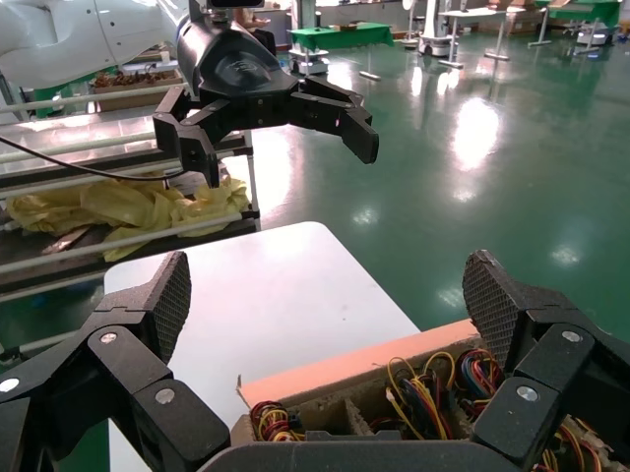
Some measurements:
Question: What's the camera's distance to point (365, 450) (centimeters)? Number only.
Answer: 6.3

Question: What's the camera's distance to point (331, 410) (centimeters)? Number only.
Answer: 41.7

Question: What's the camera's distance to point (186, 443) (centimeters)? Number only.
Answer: 7.0

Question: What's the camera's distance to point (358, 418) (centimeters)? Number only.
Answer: 40.7

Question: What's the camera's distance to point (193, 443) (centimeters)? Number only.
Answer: 7.0

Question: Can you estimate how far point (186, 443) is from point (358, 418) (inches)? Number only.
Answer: 14.6

